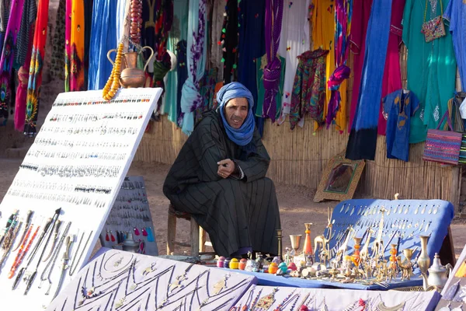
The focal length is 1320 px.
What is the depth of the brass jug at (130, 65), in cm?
834.9
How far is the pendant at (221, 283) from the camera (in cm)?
620.3
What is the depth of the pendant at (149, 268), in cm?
684.8
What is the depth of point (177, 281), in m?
6.50
